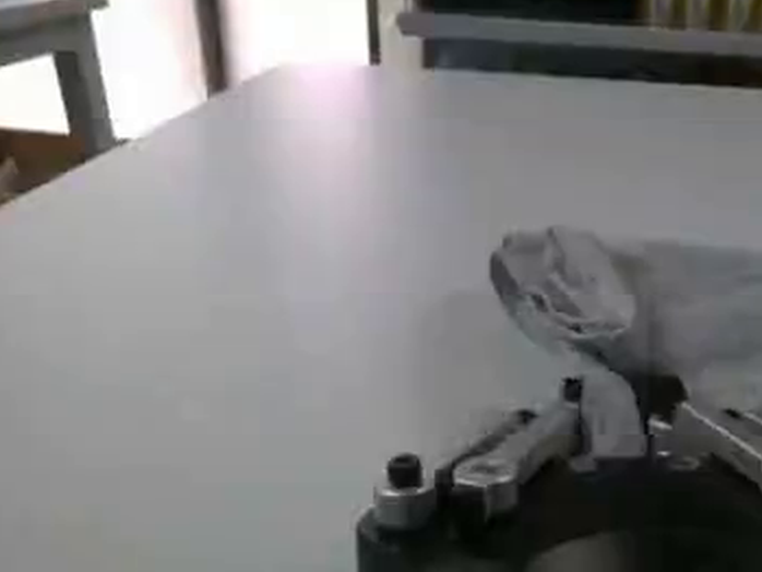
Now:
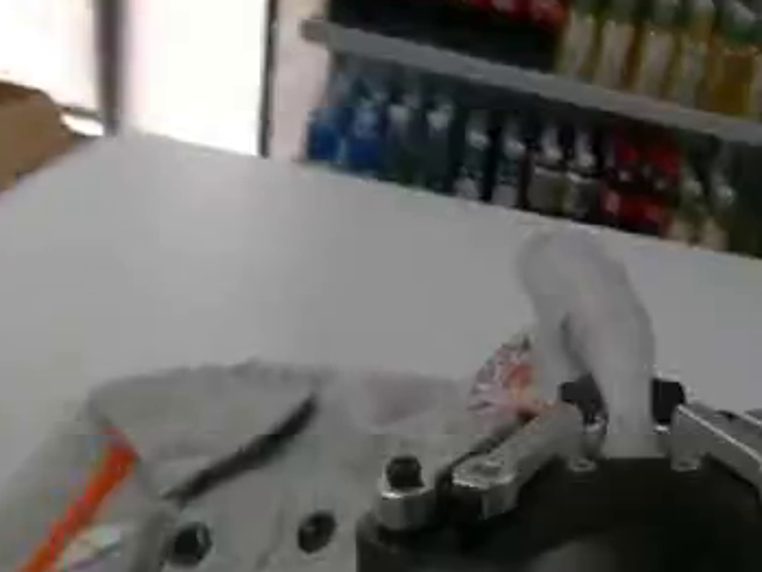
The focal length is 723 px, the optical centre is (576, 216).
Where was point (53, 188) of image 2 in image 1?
[250, 100]
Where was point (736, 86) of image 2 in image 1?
out of view
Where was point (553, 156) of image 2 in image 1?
hidden
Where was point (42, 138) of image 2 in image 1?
hidden
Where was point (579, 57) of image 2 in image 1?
[665, 5]
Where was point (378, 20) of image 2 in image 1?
[468, 3]
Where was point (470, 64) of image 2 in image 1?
[561, 28]
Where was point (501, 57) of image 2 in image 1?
[589, 17]
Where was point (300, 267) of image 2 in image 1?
[483, 128]
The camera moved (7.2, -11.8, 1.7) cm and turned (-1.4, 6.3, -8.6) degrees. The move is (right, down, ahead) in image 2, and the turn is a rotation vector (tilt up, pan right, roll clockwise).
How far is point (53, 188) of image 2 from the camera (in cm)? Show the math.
Same point in image 1: (250, 100)
Lens distortion: small
Without the rotation = (250, 100) rotated by (1.4, -6.3, 8.6) degrees = (172, 18)
Parallax in y = 18 - 188 = -170 px
Pixels from centre = 18 - 216 = -198 px
Depth = (focal length * move down - pixels from centre * move ahead) / parallax = (723 * (-11.8) - (-198) * 1.7) / (-170) = (-8531.4 - (-336.6)) / (-170) = -8194.8 / (-170) = 48.2 cm
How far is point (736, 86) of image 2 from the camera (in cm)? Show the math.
Same point in image 1: out of view, so can't triangulate
Depth ~ 136.8 cm
